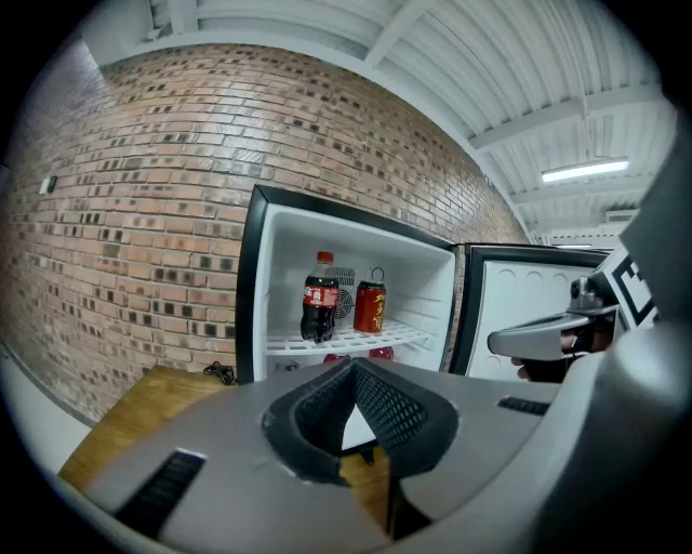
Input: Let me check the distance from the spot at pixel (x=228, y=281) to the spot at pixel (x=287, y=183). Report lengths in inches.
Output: 16.9 inches
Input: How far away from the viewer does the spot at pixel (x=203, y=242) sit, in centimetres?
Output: 45.9 centimetres
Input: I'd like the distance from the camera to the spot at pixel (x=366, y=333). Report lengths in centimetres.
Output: 33.9 centimetres
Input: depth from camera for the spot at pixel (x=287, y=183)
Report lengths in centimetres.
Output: 56.6 centimetres
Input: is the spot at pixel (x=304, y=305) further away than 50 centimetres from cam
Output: No
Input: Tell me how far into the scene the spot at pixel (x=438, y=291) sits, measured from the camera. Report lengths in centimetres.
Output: 35.6 centimetres
